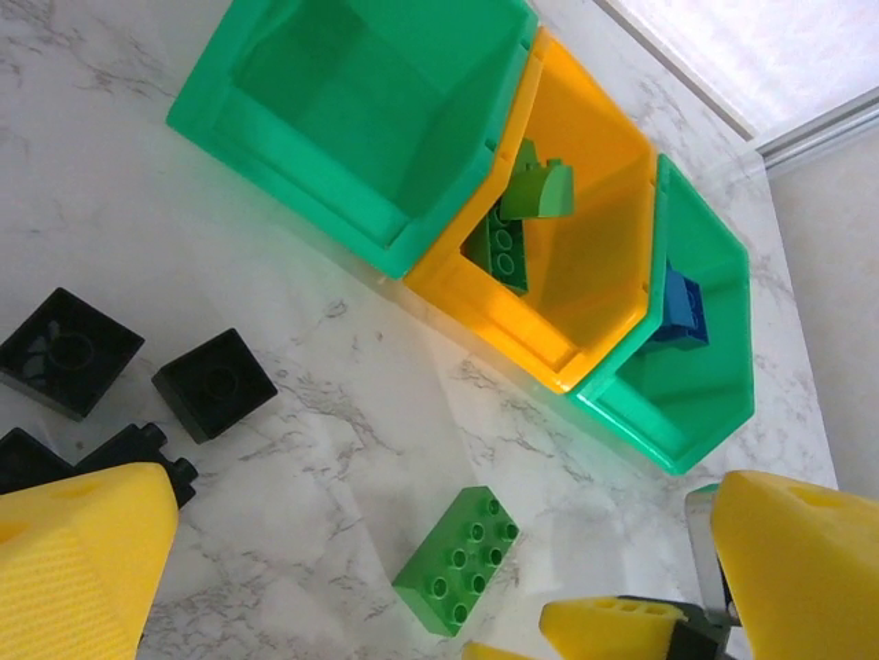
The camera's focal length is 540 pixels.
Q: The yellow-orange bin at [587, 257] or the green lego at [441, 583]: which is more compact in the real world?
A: the green lego
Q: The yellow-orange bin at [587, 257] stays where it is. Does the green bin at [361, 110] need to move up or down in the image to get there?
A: down
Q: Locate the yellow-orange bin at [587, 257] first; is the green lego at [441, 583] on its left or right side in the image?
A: left
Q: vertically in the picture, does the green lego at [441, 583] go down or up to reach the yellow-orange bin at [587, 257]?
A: up
